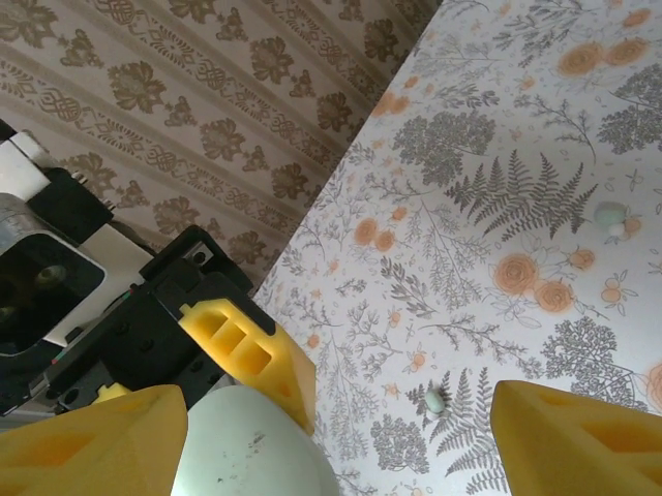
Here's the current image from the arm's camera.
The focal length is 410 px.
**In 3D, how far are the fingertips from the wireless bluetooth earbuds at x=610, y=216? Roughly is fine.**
344 mm.

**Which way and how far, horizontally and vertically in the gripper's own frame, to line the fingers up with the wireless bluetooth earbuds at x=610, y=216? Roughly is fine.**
Right 235 mm and down 48 mm.

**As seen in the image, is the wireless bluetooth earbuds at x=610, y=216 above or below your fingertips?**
Above.

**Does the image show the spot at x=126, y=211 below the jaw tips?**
No.

